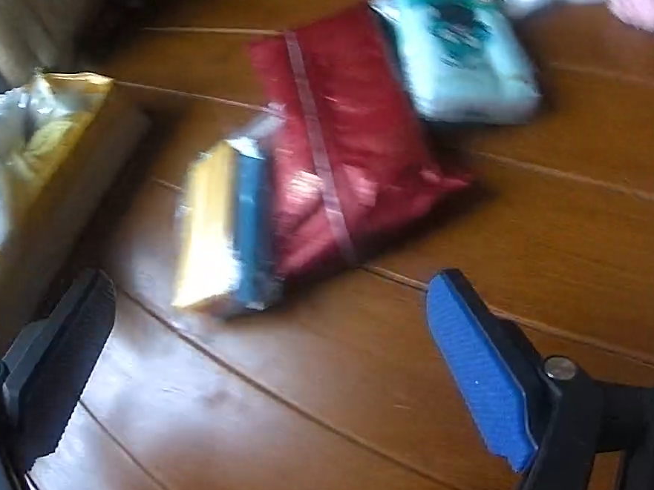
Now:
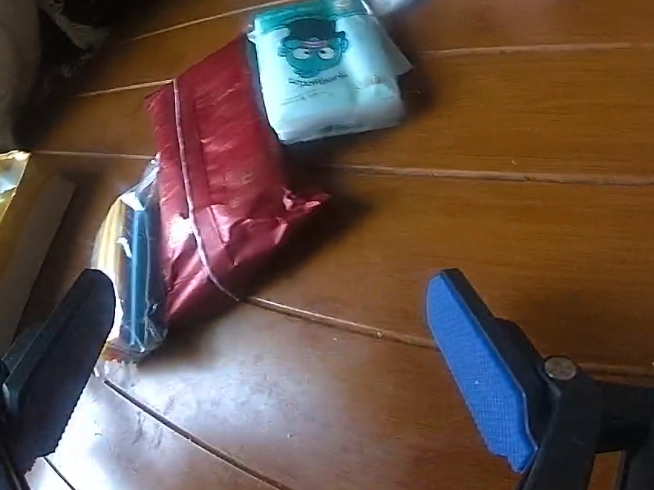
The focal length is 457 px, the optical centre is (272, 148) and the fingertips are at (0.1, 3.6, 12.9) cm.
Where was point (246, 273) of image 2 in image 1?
[380, 239]
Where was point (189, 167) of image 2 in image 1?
[318, 124]
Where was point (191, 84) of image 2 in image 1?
[309, 41]
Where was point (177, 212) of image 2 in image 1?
[304, 166]
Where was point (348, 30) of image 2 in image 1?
[490, 23]
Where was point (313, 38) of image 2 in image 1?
[458, 23]
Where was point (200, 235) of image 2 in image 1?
[332, 194]
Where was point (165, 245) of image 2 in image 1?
[282, 198]
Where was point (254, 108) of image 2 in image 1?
[391, 78]
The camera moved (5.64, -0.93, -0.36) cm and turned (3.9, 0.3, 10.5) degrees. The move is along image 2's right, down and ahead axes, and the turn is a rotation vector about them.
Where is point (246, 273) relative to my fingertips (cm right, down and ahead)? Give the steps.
In image 1: (380, 239)
Lens distortion: small
With the camera's turn undone = (380, 239) rotated by (-3.9, -0.3, -10.5) degrees = (397, 250)
Disparity in x = 397 - 246 = 151 px
Pixels from centre = 397 - 272 = 125 px
Depth = (focal length * move right - pixels from centre * move ahead) / disparity = (457 * 5.64 - 125 * (-0.36)) / 151 = (2577.48 - (-45)) / 151 = 2622.48 / 151 = 17.4 cm
Right of the camera = (x - centre x) * depth / focal length = (246 - 272) * 17.4 / 457 = -1.0 cm
Down from the camera = (y - centre y) * depth / focal length = (273 - 148) * 17.4 / 457 = 4.8 cm
Offset = (right, down, depth) - fingertips = (-1.0, 4.8, 17.4) - (0.1, 3.6, 12.9) = (-1.1, 1.2, 4.5) cm
Would closing now pinch that exact spot? no
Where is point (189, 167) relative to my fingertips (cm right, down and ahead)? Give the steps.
In image 1: (318, 124)
Lens distortion: small
With the camera's turn undone = (318, 124) rotated by (-3.9, -0.3, -10.5) degrees = (313, 147)
Disparity in x = 313 - 189 = 124 px
Pixels from centre = 313 - 272 = 41 px
Depth = (focal length * move right - pixels from centre * move ahead) / disparity = (457 * 5.64 - 41 * (-0.36)) / 124 = (2577.48 - (-14.76)) / 124 = 2592.24 / 124 = 20.9 cm
Right of the camera = (x - centre x) * depth / focal length = (189 - 272) * 20.9 / 457 = -3.8 cm
Down from the camera = (y - centre y) * depth / focal length = (167 - 148) * 20.9 / 457 = 0.9 cm
Offset = (right, down, depth) - fingertips = (-3.8, 0.9, 20.9) - (0.1, 3.6, 12.9) = (-3.9, -2.7, 8.0) cm
Would closing now pinch that exact spot? no
